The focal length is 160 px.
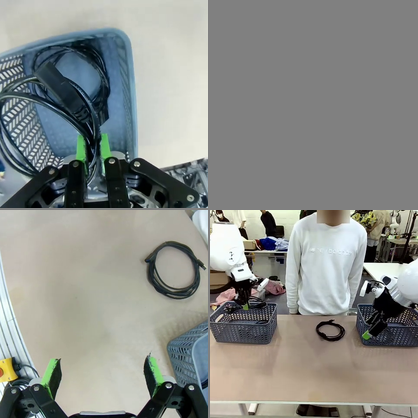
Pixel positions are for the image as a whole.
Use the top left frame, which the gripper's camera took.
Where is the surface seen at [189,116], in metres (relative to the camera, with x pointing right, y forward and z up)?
(0.209, 0.345, -0.029)

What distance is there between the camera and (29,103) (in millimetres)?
319

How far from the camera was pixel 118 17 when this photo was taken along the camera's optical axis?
0.262 meters

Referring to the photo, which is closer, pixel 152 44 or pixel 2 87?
pixel 2 87

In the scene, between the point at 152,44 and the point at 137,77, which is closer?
the point at 152,44

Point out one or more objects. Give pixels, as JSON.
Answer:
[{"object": "coiled cable", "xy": [93, 113]}]

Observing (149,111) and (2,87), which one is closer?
(2,87)

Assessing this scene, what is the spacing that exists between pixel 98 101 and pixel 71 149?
0.166 meters

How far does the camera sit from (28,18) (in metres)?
0.262

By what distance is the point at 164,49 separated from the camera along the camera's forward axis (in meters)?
0.284

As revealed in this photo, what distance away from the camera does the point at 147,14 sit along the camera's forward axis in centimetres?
25.6

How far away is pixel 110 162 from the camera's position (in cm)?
10.6

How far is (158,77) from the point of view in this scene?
30.9 centimetres

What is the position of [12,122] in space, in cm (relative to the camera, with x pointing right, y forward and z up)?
(-16.8, 25.5, -3.4)

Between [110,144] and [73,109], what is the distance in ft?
0.927

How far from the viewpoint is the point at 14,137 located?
25.3 cm

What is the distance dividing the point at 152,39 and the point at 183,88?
12.9 cm

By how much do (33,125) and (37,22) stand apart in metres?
0.224
